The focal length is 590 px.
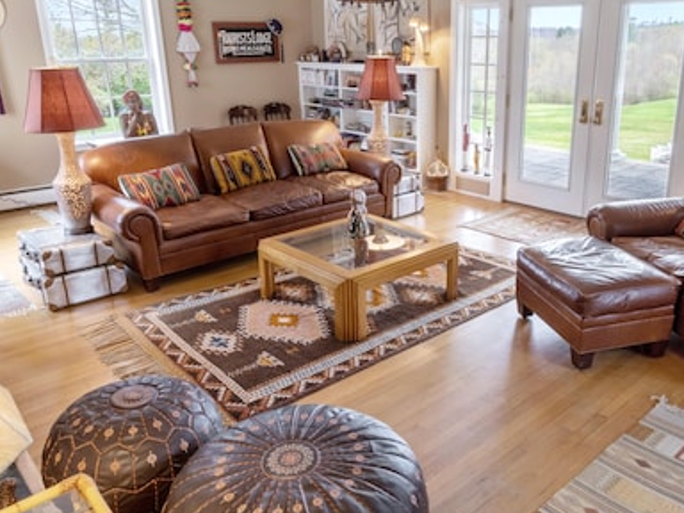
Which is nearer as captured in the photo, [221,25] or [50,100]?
[50,100]

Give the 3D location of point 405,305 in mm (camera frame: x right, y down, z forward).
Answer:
(407, 306, 3717)

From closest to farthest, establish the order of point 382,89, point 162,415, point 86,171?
1. point 162,415
2. point 86,171
3. point 382,89

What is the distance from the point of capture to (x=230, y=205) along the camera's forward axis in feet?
14.6

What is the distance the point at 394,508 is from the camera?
1652 millimetres

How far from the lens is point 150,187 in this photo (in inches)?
172

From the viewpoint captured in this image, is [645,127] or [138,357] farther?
[645,127]

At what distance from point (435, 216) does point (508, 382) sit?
9.24 feet

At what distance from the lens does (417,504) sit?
1716 millimetres

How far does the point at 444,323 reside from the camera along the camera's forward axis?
3461 mm

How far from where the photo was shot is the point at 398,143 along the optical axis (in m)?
6.66

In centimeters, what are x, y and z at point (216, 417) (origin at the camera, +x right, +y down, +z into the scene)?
(-44, 57, 221)

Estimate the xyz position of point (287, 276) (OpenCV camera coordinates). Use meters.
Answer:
(-0.36, 0.14, 4.22)

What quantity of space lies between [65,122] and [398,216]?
2719 mm

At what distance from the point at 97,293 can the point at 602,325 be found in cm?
310

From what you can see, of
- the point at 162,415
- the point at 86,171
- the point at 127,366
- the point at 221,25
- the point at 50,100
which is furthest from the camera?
the point at 221,25

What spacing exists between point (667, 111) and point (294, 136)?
316cm

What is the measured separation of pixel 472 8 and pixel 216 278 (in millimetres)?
3662

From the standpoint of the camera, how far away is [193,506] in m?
1.69

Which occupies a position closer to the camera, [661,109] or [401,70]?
[661,109]

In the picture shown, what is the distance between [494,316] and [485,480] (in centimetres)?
142

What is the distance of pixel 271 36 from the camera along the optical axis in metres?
7.22

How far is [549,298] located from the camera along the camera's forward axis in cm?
304
